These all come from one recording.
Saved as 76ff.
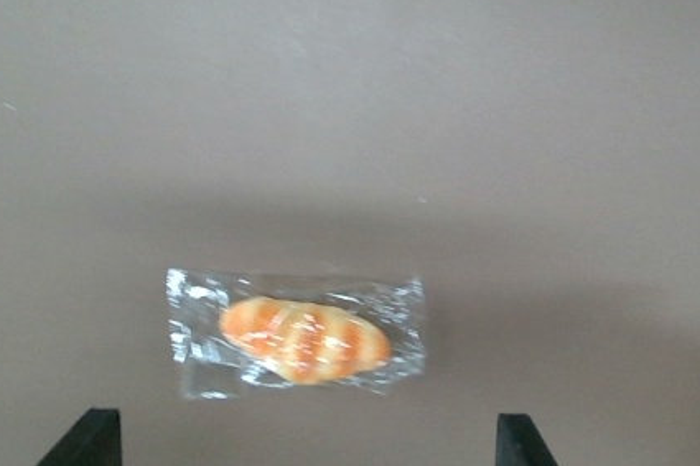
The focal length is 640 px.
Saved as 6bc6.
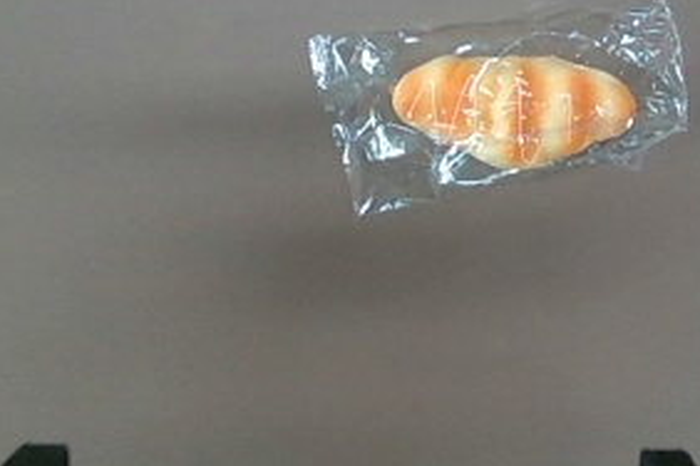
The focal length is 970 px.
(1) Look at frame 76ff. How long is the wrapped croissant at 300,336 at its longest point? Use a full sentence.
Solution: Judging from the image, the wrapped croissant at 300,336 is about 5.4 in long.
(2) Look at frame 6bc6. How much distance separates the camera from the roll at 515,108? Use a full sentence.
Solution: Measured from the camera, the roll at 515,108 is 20.4 in away.
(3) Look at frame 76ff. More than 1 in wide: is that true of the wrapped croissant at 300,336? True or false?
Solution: true
